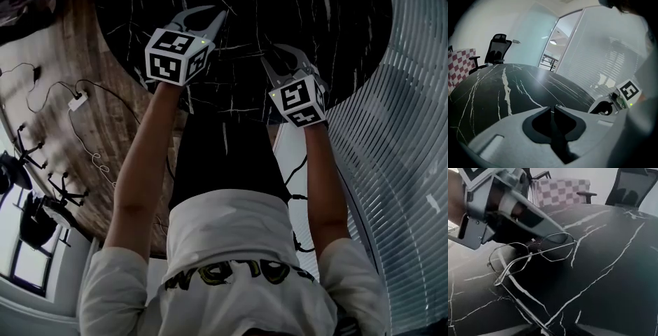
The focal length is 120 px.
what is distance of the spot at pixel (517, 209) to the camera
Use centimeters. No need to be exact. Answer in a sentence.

Judging by eye, the spot at pixel (517, 209) is 15 cm from the camera.

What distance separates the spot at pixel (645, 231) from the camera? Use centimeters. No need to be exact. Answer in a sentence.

The distance from the camera to the spot at pixel (645, 231) is 29 cm.

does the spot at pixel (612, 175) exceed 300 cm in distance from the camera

no

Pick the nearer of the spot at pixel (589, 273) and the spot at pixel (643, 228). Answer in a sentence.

Of the spot at pixel (589, 273) and the spot at pixel (643, 228), nearest the camera position is the spot at pixel (589, 273).

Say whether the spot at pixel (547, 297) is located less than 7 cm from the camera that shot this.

no

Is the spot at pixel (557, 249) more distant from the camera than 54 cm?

no

